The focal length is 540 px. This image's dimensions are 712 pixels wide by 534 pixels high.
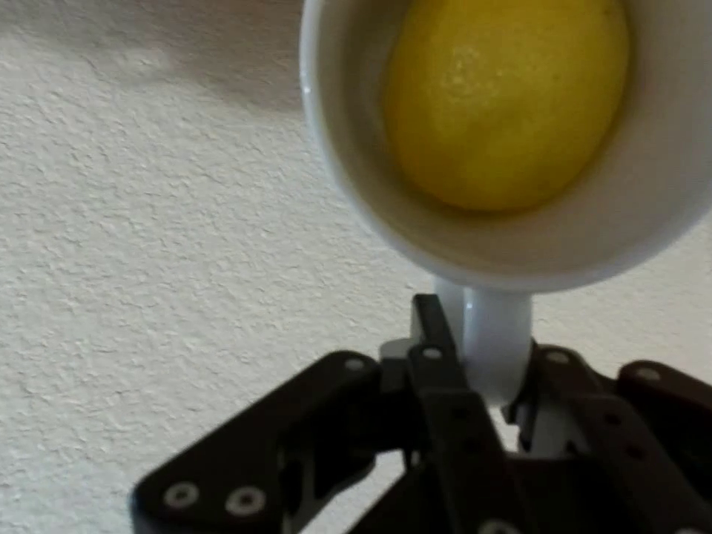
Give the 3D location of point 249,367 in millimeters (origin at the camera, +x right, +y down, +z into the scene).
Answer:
(-68, 64, 348)

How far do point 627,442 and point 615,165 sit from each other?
68 millimetres

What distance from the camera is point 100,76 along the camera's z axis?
14.35 inches

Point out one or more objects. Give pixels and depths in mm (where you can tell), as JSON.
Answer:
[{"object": "white cup", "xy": [698, 149], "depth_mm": 109}, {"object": "rough pale wall", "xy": [119, 259], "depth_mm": 339}, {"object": "lemon", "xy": [508, 104]}]

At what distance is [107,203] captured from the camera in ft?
1.129

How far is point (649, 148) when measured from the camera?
0.121 meters

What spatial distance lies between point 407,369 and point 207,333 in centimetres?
24.8

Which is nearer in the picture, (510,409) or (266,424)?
(266,424)

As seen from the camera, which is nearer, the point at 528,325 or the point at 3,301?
the point at 528,325

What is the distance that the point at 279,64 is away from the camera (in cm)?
41.2

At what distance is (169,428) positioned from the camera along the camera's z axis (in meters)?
0.327

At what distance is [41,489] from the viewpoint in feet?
0.986

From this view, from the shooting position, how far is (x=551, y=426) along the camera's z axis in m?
0.115

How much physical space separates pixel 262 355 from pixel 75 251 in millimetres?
129

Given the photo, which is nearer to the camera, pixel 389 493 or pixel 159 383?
pixel 389 493

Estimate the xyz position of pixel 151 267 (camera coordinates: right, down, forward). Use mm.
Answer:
(-127, 0, 344)

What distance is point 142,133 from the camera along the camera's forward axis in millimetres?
363

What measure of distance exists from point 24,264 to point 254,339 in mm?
139
